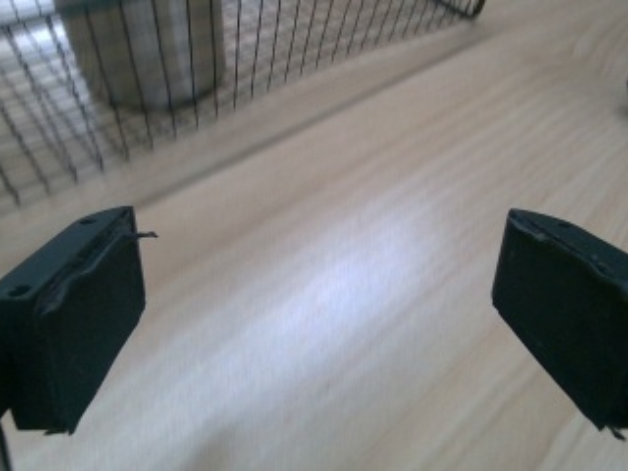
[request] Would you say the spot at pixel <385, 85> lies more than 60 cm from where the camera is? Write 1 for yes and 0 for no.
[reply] 0
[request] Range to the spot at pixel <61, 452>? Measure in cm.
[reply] 14 cm
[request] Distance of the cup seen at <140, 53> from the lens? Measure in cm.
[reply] 21 cm
